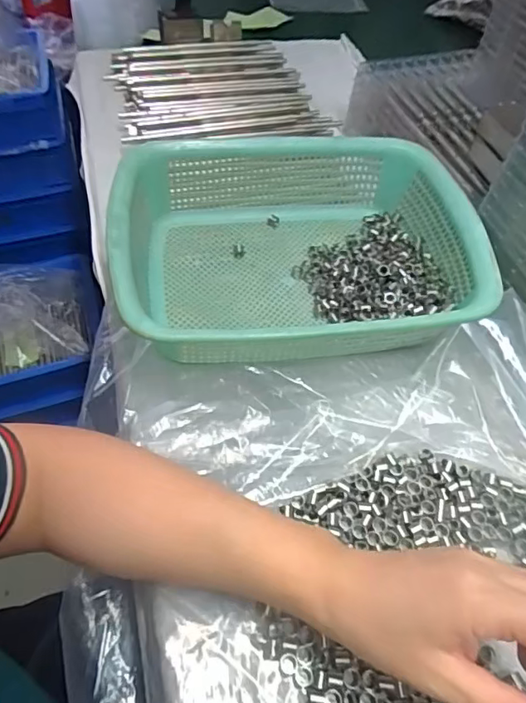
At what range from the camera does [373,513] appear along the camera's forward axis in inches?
13.58

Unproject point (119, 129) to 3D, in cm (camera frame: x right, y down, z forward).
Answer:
(-17.4, -27.0, 62.3)

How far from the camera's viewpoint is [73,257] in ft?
3.656

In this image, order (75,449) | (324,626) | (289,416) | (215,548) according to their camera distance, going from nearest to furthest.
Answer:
(324,626), (215,548), (75,449), (289,416)

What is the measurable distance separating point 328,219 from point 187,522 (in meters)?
0.351

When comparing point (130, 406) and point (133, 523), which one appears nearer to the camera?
point (133, 523)

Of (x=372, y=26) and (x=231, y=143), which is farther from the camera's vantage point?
(x=372, y=26)

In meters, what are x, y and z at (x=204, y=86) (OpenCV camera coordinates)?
(-0.076, -0.343, 0.665)

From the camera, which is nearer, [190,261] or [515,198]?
[515,198]

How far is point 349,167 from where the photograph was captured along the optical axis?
502 mm

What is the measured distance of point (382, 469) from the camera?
1.198ft

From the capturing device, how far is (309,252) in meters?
0.498

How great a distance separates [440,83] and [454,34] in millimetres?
355

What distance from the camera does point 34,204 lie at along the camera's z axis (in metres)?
1.108

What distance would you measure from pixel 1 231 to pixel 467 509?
1.123m

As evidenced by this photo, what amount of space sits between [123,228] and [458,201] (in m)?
0.292

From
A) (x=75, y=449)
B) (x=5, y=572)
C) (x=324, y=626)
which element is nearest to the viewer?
(x=324, y=626)

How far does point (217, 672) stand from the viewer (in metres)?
0.288

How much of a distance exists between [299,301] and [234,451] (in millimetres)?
165

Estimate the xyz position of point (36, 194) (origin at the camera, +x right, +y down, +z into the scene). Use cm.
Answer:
(-48.6, -33.6, 110.1)

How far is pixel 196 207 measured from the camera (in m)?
0.498

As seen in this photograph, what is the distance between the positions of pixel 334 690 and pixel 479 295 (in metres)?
0.286

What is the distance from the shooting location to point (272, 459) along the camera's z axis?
1.201ft
